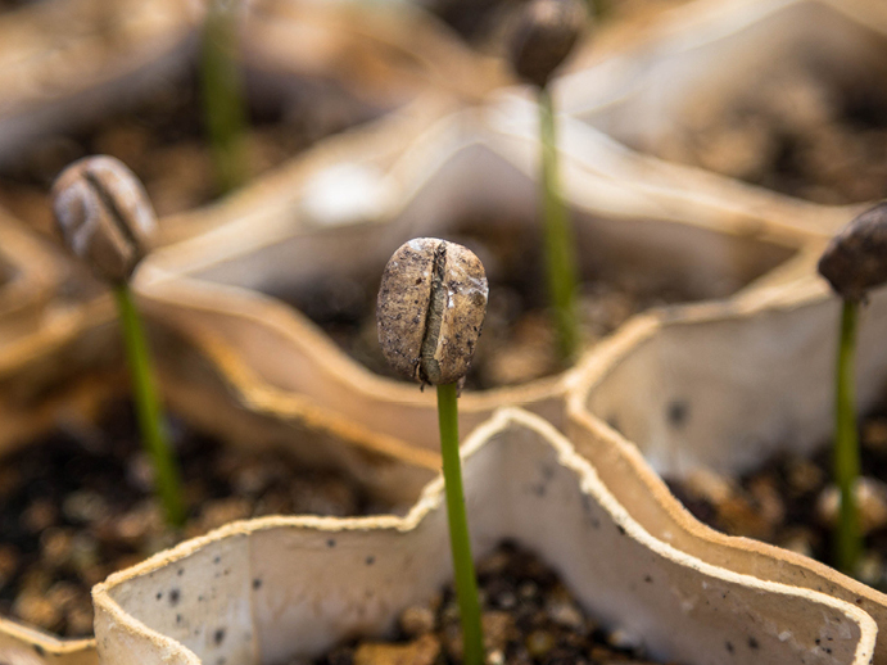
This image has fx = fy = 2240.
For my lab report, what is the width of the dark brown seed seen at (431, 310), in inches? approximately 0.3 inches
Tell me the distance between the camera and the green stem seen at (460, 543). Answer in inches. approximately 7.1 inches
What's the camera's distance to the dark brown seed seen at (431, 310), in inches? approximately 6.5 inches
